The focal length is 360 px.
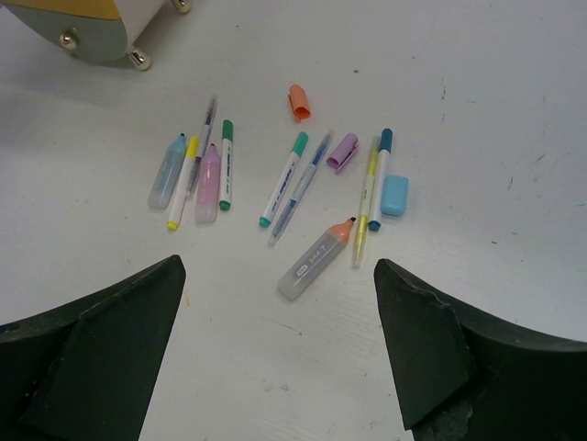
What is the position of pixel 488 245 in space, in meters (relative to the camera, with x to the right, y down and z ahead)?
(0.184, 0.019, 0.338)

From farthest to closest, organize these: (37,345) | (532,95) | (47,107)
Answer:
(47,107) → (532,95) → (37,345)

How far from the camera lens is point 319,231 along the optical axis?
0.374m

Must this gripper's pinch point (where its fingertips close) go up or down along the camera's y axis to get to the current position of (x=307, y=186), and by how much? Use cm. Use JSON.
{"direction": "up", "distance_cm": 6.0}

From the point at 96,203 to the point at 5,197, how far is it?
0.144 metres

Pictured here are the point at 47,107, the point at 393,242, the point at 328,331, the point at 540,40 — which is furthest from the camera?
the point at 47,107

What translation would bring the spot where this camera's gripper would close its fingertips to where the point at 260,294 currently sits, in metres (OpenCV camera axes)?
(-0.026, 0.051, 0.207)

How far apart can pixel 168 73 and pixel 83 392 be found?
0.527 meters

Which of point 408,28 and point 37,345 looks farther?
point 408,28

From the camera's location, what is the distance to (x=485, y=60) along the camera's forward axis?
0.429 meters

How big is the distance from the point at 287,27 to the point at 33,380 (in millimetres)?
549

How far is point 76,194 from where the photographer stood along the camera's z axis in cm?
45.3

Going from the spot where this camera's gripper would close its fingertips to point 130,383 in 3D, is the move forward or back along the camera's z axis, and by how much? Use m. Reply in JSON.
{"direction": "back", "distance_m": 0.047}

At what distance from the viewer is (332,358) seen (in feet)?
1.051

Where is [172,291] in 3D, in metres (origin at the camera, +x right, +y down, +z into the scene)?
(-0.046, 0.025, 0.138)

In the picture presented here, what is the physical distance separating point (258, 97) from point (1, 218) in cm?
36.7

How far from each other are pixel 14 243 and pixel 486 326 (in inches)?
20.80

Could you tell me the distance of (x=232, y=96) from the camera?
474 millimetres

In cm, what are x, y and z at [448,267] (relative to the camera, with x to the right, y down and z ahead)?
(14.5, 3.9, 33.6)

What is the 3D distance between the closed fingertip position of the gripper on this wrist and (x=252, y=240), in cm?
23.6

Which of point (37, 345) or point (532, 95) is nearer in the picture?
point (37, 345)

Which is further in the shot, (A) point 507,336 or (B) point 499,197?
(B) point 499,197

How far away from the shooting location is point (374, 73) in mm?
450

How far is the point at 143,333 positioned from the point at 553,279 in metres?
0.345

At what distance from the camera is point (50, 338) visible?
0.069 metres

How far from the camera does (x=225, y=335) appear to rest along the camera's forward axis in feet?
1.135

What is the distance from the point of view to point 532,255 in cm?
32.7
